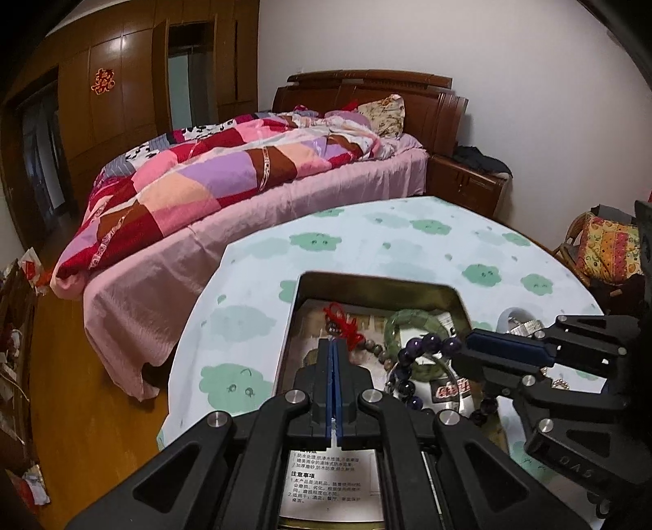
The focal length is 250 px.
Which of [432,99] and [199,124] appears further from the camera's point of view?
[199,124]

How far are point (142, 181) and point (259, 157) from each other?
0.47 meters

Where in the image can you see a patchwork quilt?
(228, 171)

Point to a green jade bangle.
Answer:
(401, 322)

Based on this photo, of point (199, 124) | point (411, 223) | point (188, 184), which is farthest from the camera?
point (199, 124)

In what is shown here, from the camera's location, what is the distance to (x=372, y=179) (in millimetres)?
1121

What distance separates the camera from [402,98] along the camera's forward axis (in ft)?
4.69

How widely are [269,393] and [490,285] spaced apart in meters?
0.29

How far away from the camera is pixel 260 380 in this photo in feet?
0.59

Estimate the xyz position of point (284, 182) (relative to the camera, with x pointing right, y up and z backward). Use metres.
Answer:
(-0.167, 0.368, -0.881)

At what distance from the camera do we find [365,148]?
46.34 inches

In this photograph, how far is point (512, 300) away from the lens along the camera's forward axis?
0.26 m

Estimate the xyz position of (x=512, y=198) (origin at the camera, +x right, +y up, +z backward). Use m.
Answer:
(1.370, 0.616, -1.430)

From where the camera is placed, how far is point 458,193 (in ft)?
4.61

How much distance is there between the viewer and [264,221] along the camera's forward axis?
2.600ft

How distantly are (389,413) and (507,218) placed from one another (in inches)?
81.26

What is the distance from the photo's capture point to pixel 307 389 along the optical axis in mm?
87

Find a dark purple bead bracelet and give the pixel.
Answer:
[428, 345]

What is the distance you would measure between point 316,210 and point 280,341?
0.80 metres

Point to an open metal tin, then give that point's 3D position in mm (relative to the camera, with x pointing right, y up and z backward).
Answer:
(379, 282), at (46, -1, -224)

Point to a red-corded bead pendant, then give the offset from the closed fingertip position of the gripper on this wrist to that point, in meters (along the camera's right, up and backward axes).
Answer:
[346, 326], offset (0.016, -0.004, -0.082)
